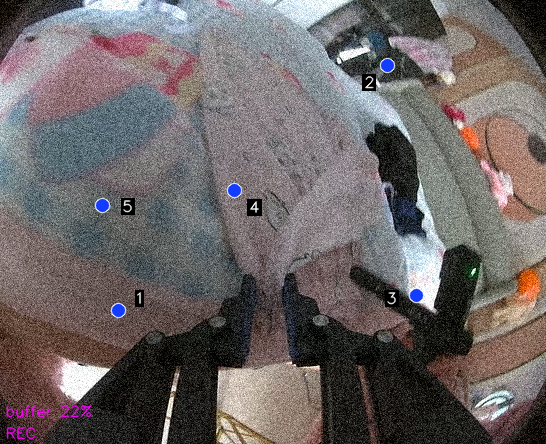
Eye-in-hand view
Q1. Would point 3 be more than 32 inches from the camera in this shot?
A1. No

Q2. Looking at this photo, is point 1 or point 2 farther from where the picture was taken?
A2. Point 2

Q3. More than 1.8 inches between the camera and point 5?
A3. Yes

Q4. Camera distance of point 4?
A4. Approximately 5.3 inches

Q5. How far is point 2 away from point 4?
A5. Approximately 98.9 inches

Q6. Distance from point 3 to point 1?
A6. Approximately 23.7 inches

